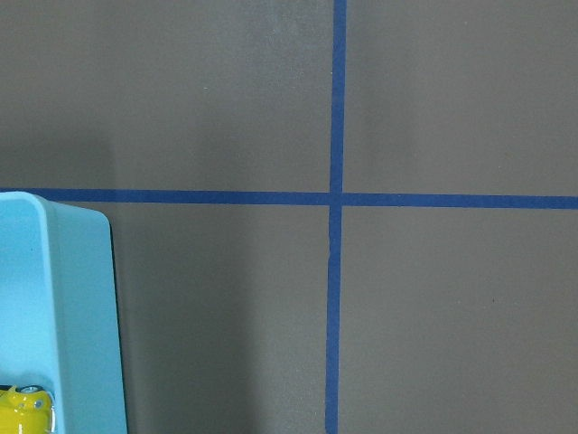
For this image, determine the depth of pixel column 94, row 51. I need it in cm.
32.3 cm
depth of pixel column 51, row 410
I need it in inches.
12.2 in
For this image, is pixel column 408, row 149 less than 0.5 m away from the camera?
Yes
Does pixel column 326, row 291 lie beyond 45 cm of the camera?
No
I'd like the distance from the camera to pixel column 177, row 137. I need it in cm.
32.5 cm
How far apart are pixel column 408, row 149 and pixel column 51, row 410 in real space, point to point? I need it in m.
0.335 m
